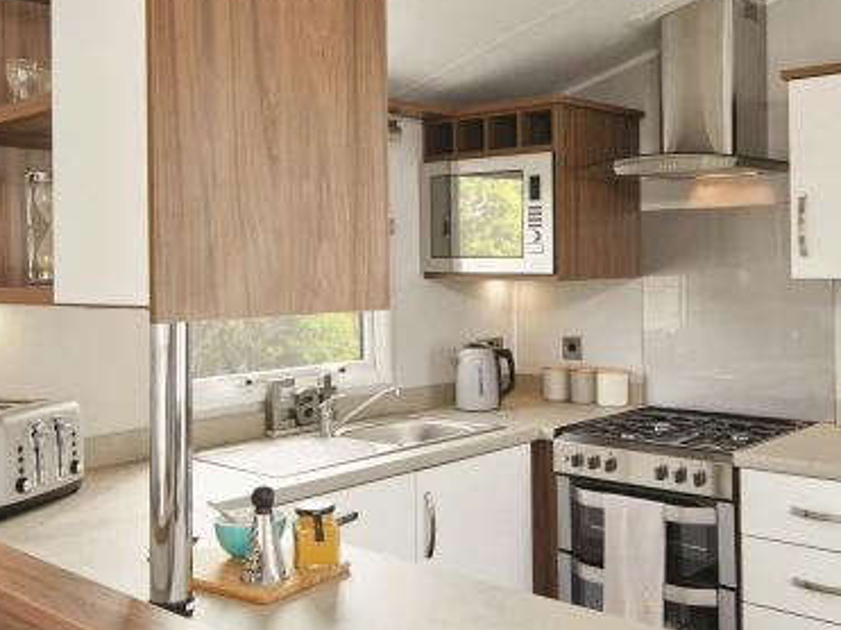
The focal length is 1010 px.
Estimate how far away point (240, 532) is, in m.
1.754
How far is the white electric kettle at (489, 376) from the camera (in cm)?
377.3
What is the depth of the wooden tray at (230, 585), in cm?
171.5
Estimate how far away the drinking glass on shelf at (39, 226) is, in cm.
199.2
